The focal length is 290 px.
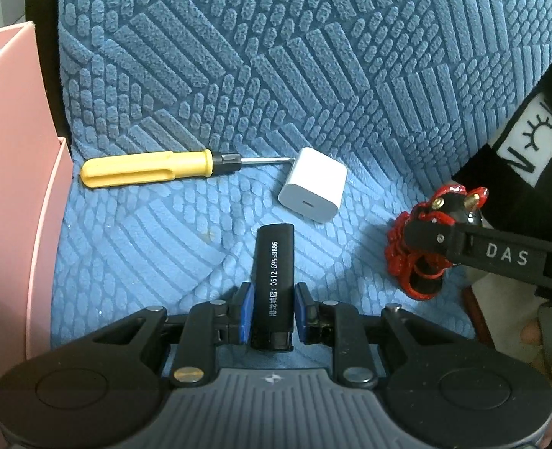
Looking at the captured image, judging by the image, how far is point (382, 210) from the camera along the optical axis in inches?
9.53

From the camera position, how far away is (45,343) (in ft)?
0.347

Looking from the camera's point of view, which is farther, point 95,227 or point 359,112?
point 359,112

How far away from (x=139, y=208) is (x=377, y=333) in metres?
0.154

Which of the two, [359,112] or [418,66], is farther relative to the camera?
[359,112]

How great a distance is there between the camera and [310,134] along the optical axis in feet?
0.684

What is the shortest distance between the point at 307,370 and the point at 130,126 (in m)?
0.176

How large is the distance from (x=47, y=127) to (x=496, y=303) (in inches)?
14.12

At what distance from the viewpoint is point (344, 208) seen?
0.744 feet

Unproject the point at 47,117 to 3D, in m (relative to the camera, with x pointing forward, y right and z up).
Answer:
(0.112, -0.125, 0.059)

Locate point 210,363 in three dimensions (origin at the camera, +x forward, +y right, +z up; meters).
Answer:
(0.065, -0.016, -0.035)

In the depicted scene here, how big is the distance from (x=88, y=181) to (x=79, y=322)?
0.090 m

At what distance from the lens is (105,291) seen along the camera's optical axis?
14.0cm

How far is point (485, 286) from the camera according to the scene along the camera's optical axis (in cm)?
20.9

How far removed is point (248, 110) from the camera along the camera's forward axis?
178mm

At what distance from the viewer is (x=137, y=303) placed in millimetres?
144

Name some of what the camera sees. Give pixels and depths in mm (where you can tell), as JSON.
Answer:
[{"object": "pink box", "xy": [7, 174]}, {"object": "blue textured cushion", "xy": [237, 78], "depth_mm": 156}, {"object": "yellow-handled screwdriver", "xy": [149, 168], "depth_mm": 172}, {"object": "figurine", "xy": [417, 258]}, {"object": "white charger cube", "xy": [313, 191], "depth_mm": 192}, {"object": "black cylindrical stick", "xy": [275, 258], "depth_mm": 164}]

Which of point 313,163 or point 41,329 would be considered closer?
point 41,329
